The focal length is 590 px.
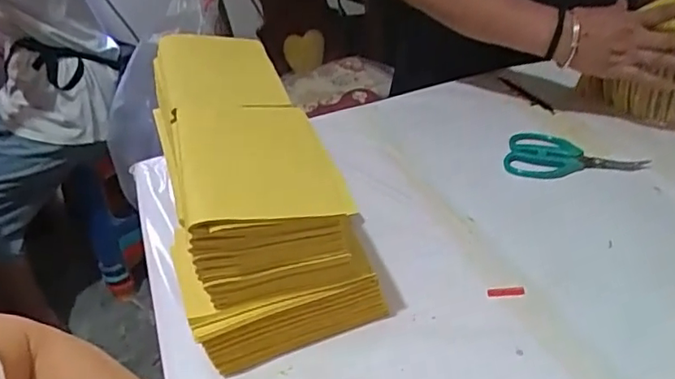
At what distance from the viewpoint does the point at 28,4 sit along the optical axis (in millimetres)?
1298

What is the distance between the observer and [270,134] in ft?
1.848

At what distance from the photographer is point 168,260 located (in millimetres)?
617

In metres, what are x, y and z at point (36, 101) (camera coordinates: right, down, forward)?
(-0.732, -0.214, 1.437)

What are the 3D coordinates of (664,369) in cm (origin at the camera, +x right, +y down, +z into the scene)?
(26.1, 14.4, 47.1)

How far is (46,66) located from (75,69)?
2.46 inches

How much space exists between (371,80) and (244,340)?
1.020 metres

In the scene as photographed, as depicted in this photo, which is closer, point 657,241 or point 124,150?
point 657,241

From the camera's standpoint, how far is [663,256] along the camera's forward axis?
1.854ft

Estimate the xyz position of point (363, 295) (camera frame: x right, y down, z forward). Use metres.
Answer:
(0.022, 0.092, 0.508)

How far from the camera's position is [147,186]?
2.544 ft

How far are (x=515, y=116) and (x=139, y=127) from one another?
937 mm

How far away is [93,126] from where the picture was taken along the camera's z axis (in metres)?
1.451

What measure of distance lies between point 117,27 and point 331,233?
4.257 feet

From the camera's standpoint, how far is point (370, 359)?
19.65 inches

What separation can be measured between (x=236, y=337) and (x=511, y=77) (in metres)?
0.590

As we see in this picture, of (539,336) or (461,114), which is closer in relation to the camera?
(539,336)

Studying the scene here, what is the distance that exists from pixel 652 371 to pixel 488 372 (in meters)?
0.128

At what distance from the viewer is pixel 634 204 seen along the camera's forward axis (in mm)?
629

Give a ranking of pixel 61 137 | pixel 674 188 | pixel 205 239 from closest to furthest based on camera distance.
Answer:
pixel 205 239, pixel 674 188, pixel 61 137

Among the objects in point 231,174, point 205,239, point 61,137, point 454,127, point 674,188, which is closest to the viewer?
point 205,239

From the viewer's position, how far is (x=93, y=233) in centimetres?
180.4
